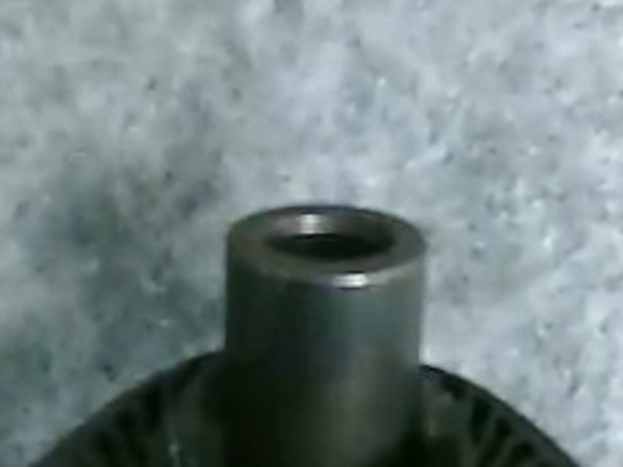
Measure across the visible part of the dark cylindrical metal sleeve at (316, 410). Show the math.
Actual size ≈ 1.9 cm
Edge pixels: (217, 408), (419, 414)
Size in pixels = √((419 - 217)² + (414 - 408)²) = 202 px
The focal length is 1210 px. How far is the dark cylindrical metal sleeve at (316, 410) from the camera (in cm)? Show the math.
Distance from the camera = focal length × actual size / size in pixels = 1210 × 1.9 / 202 = 11.4 cm
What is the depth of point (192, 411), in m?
0.112
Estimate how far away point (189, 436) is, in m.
0.111
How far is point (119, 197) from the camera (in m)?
0.146
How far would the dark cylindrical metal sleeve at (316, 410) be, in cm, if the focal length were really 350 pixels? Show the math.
Distance from the camera = focal length × actual size / size in pixels = 350 × 1.9 / 202 = 3.3 cm
